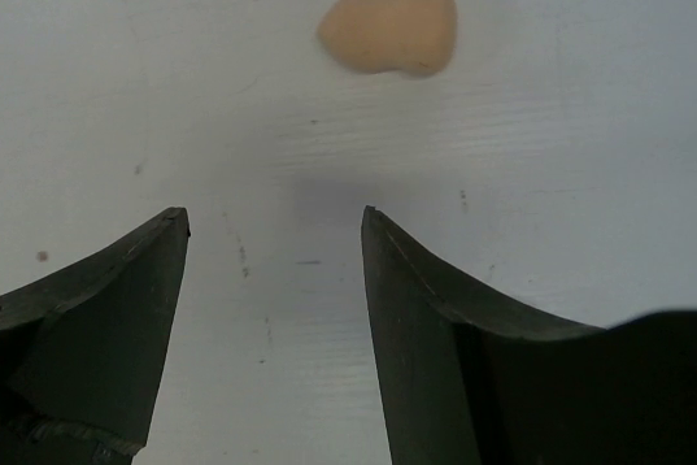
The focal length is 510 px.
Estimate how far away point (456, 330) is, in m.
0.067
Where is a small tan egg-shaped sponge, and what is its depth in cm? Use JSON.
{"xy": [403, 27], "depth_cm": 19.4}
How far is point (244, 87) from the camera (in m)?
0.242
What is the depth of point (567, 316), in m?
0.215
